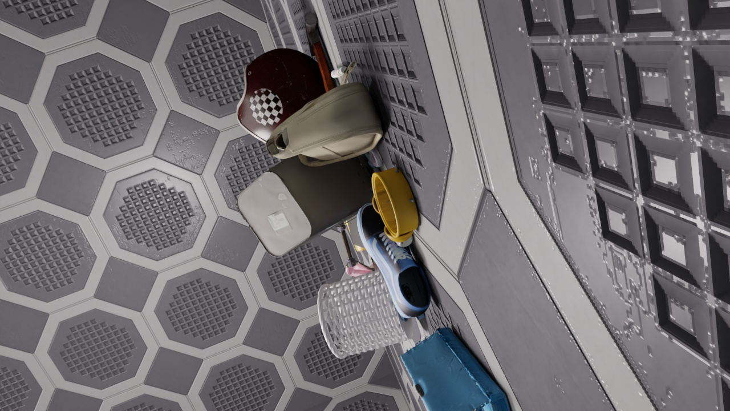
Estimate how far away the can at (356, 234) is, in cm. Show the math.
Edges: (350, 219), (359, 251)
Physical span across the view: about 10.1 cm
Apparent span = sqrt((359 - 350)^2 + (251 - 219)^2) = 33 px
Focal length: about 520 px
Depth = focal length * physical span / apparent span = 520 * 10.1 / 33 = 159.2 cm
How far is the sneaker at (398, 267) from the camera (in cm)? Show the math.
Edges: (365, 204), (421, 314)
Physical span across the view: about 23.6 cm
Apparent span = sqrt((421 - 365)^2 + (314 - 204)^2) = 123 px
Depth = focal length * physical span / apparent span = 520 * 23.6 / 123 = 99.8 cm
